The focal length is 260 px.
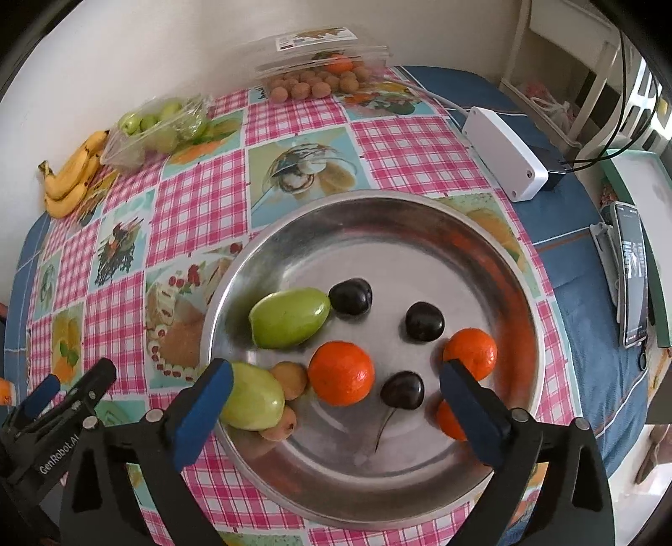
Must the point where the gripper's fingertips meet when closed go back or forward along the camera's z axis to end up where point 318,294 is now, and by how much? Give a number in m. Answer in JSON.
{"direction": "forward", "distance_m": 0.035}

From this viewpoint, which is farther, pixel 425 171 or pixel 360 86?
pixel 360 86

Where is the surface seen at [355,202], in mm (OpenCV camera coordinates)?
(15, -62, 179)

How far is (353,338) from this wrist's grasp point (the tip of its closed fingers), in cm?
5.0

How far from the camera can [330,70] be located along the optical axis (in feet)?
0.840

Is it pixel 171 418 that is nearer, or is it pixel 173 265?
pixel 171 418

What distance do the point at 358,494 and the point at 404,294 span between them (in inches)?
5.79

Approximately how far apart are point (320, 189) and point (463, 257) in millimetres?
138

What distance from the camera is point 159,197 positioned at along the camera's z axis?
0.801 ft

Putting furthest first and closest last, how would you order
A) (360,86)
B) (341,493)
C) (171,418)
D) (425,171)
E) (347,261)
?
1. (360,86)
2. (425,171)
3. (347,261)
4. (341,493)
5. (171,418)

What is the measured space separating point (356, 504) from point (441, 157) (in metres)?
0.314

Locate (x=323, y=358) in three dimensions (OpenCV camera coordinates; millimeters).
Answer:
(-7, 40, 144)

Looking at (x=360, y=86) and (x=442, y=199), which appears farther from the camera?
(x=360, y=86)

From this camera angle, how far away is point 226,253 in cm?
20.8

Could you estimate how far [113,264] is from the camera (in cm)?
22.0

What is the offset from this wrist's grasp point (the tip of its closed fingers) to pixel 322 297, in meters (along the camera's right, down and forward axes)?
(-0.009, -0.031, 0.034)

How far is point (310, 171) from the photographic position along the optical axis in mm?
232

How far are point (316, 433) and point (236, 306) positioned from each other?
0.341ft

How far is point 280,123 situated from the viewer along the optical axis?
261 mm

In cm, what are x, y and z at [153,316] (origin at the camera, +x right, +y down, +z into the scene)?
(-16.8, 2.6, 19.5)

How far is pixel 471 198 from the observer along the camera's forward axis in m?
0.211

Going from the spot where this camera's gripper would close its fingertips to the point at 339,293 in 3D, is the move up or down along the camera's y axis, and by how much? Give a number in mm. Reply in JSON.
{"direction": "up", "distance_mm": 33}

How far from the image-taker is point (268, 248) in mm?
175

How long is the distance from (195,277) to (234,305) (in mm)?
68

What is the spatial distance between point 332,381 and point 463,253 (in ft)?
0.435

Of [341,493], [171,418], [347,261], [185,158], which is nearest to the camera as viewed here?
[171,418]

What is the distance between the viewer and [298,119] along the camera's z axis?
10.27 inches
